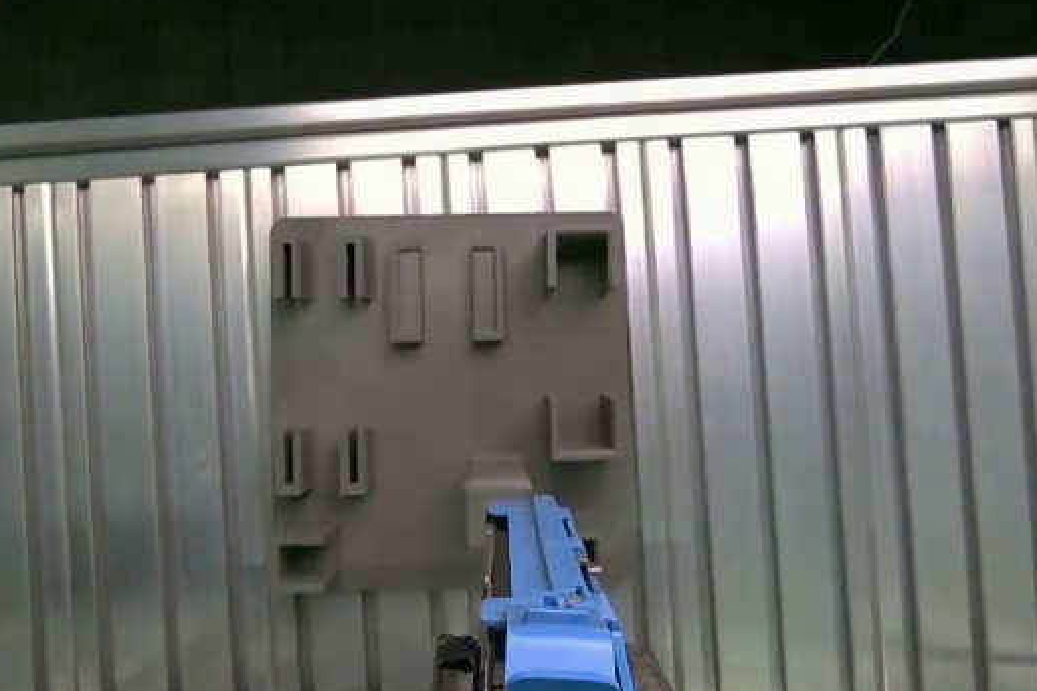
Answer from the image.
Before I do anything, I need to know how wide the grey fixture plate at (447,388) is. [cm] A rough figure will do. 21 cm
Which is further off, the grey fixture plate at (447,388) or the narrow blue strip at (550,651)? the grey fixture plate
